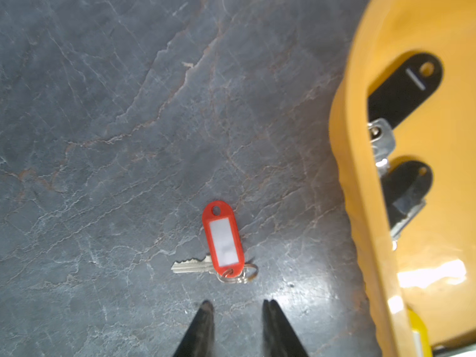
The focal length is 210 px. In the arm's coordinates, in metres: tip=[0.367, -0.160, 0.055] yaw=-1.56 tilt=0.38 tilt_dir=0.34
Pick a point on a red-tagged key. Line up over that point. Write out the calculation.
Red-tagged key: pixel (220, 225)
Going straight down, the gripper lands at: (247, 263)
Offset right in the picture ≈ -0.018 m
Offset up in the picture ≈ 0.024 m
Picture right, in the arm's axes = (cos(yaw), sin(yaw)) = (cos(-1.56), sin(-1.56)) = (0.011, -1.000)
Picture up, in the arm's axes = (-sin(yaw), cos(yaw)) = (1.000, 0.011)
Move = offset right × picture right + offset up × picture up = -0.018 × (0.011, -1.000) + 0.024 × (1.000, 0.011) = (0.024, 0.018) m
New position = tip + move = (0.367, -0.160) + (0.024, 0.018) = (0.391, -0.142) m
Distance to move = √(0.024² + 0.018²) = 0.030 m
Lined up before the move (within 0.02 m)? 0.030 ≥ 0.02, so no
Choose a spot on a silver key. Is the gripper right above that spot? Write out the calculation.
Silver key: pixel (195, 265)
Going straight down, the gripper lands at: (247, 263)
Offset right in the picture ≈ -0.036 m
Offset up in the picture ≈ -0.005 m
Picture right, in the arm's axes = (cos(yaw), sin(yaw)) = (cos(-1.56), sin(-1.56)) = (0.011, -1.000)
Picture up, in the arm's axes = (-sin(yaw), cos(yaw)) = (1.000, 0.011)
Move = offset right × picture right + offset up × picture up = -0.036 × (0.011, -1.000) + (-0.005) × (1.000, 0.011) = (-0.005, 0.036) m
New position = tip + move = (0.367, -0.160) + (-0.005, 0.036) = (0.362, -0.124) m
Distance to move = √((-0.005)² + 0.036²) = 0.036 m
Lined up (within 0.02 m)? 0.036 ≥ 0.02, so no
